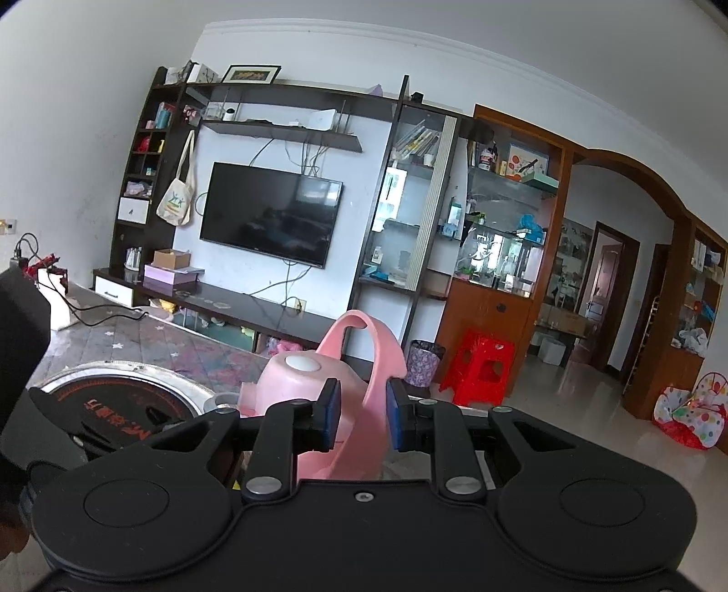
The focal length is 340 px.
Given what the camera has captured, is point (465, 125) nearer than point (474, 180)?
Yes

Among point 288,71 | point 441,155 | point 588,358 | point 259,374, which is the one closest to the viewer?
point 259,374

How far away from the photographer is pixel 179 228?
240.6cm

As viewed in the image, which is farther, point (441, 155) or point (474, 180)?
point (474, 180)

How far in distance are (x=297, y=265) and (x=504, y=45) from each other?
2.40 m

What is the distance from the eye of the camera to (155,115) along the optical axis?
205.8 centimetres

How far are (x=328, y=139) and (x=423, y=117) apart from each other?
65.1cm

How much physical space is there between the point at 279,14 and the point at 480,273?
275.9 cm

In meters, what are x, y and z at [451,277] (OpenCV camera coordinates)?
(0.592, -0.174, 2.301)

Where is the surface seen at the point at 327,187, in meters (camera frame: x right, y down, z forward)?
(-0.262, -0.799, 2.276)

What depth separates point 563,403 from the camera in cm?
260.7

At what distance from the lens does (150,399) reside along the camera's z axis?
406mm

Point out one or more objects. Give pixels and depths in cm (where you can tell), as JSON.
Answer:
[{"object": "bin", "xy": [422, 359], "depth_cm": 214.6}, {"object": "pink handle", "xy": [387, 355]}, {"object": "lid", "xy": [296, 382]}, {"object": "red stool", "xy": [482, 369], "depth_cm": 213.8}]

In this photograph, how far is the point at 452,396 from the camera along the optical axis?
2274 millimetres

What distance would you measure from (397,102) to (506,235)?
4.273 feet

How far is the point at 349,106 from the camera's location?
2.04 metres

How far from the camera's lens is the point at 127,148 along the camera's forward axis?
1958mm

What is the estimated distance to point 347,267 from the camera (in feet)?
7.86
